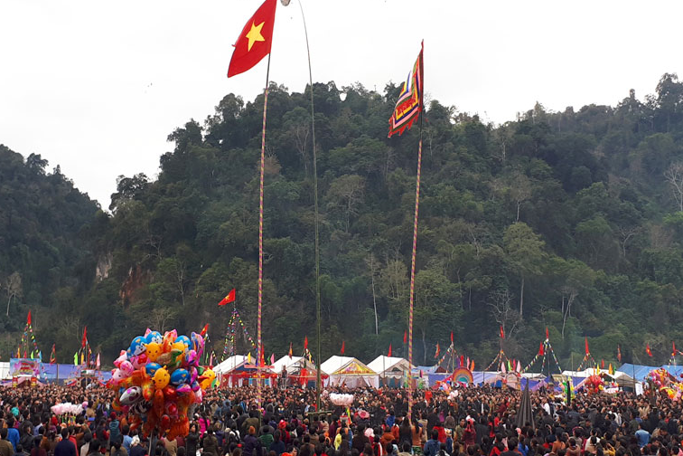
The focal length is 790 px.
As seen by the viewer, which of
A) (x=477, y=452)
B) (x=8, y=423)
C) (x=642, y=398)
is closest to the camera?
(x=477, y=452)

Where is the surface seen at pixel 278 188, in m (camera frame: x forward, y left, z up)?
(76.58, 6.11, 3.82)

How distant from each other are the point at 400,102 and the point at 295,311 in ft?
153

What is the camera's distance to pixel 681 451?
1385cm

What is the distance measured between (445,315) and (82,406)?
149 feet

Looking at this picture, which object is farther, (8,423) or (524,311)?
(524,311)

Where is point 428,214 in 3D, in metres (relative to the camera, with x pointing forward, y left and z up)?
(73.68, -8.11, 1.22)

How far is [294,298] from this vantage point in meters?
67.2

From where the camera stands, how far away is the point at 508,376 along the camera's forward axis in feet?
130

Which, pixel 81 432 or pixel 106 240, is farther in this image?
pixel 106 240

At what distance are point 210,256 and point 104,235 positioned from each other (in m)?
13.2

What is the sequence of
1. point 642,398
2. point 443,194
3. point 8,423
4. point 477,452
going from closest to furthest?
1. point 477,452
2. point 8,423
3. point 642,398
4. point 443,194

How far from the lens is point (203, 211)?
74778 mm

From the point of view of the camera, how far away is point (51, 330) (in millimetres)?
68440

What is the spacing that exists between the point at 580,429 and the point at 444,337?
47376mm

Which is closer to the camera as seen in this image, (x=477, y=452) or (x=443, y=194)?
(x=477, y=452)

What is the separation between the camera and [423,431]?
17.7m

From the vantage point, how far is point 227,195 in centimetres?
7854

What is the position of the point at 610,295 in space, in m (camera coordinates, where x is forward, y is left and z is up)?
(70.90, -23.92, -5.99)

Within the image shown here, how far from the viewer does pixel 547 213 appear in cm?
7770

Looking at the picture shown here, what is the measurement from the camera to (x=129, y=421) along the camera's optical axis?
14.1m

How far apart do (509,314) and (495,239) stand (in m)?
9.13

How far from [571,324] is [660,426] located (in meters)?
48.2
